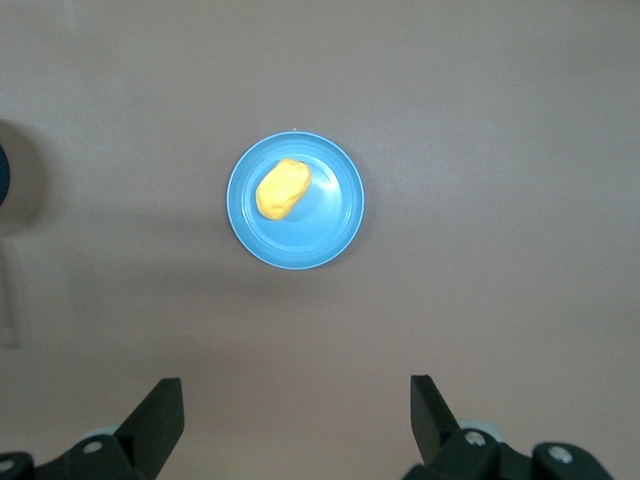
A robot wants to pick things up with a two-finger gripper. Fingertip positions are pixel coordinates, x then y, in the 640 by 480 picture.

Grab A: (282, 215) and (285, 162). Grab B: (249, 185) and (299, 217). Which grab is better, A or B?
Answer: B

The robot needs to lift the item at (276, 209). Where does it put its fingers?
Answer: [[262, 171], [304, 206]]

